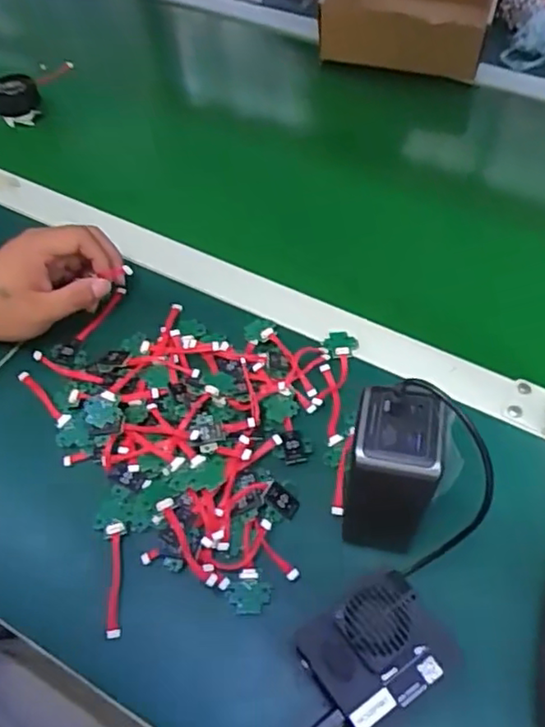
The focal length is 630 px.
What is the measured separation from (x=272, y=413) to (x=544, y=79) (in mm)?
578

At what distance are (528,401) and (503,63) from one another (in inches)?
19.96

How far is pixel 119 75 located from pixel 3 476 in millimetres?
814

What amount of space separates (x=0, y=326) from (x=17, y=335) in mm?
15

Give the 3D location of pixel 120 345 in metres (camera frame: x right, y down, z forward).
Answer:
(-0.129, -0.015, 0.536)

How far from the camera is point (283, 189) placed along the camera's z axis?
1.411 m

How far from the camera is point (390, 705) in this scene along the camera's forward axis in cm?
35.6

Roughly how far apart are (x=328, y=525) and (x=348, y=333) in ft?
0.558

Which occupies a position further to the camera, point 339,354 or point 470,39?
point 470,39

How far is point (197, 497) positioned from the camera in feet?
1.482

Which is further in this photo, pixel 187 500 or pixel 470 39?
pixel 470 39

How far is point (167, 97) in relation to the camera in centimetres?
125.4

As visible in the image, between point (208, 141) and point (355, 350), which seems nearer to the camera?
point (355, 350)

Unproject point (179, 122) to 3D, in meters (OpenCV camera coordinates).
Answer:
(-0.194, -0.502, 1.297)

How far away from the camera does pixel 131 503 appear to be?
0.456 meters

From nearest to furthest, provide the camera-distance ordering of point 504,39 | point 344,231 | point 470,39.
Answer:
point 470,39 → point 504,39 → point 344,231

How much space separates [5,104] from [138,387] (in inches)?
16.72

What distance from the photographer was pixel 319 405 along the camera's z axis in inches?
19.25

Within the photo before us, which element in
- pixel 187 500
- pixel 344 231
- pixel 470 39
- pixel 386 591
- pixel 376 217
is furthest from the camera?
pixel 344 231

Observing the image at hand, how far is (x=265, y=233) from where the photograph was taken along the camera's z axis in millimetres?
1501

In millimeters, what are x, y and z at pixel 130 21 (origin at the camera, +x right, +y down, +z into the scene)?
(-242, -580, 1052)

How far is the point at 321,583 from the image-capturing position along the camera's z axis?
419 millimetres

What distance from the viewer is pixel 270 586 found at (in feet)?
1.380
